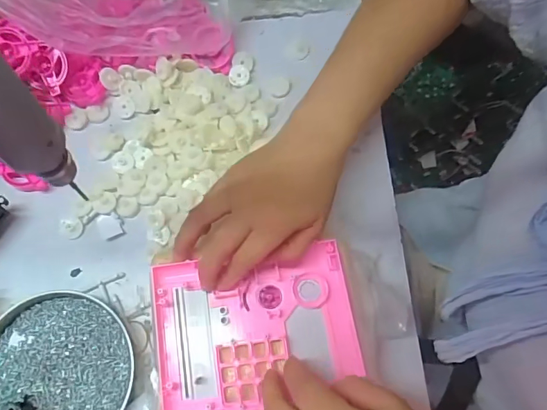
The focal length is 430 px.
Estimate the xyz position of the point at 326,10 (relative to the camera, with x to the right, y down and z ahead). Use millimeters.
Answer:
(58, -222, 517)

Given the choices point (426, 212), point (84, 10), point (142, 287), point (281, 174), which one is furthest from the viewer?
point (426, 212)

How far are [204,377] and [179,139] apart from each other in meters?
0.23

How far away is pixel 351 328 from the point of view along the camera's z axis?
0.37 meters

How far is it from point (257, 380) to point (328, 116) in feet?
0.73

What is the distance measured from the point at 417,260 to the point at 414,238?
3.0 centimetres

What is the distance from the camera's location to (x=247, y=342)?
0.35 m

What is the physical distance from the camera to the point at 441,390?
43.6cm

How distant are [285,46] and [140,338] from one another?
35.2cm

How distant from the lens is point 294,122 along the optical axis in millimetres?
359

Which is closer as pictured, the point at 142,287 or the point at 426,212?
the point at 142,287

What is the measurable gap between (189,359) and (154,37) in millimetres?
329

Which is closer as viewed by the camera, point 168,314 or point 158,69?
point 168,314

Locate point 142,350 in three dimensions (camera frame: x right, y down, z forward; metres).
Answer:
(-0.120, 0.133, 0.372)

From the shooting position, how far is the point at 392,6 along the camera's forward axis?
1.204 feet

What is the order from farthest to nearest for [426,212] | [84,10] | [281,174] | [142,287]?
1. [426,212]
2. [84,10]
3. [142,287]
4. [281,174]

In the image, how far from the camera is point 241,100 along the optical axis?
46.4 cm

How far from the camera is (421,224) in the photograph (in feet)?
1.63

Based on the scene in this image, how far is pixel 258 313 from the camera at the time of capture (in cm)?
36.4

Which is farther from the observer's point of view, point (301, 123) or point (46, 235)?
point (46, 235)

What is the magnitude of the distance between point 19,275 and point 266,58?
1.131 ft

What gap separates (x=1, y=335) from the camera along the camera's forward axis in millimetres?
357

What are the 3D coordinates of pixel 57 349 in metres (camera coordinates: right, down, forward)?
(-0.189, 0.126, 0.350)
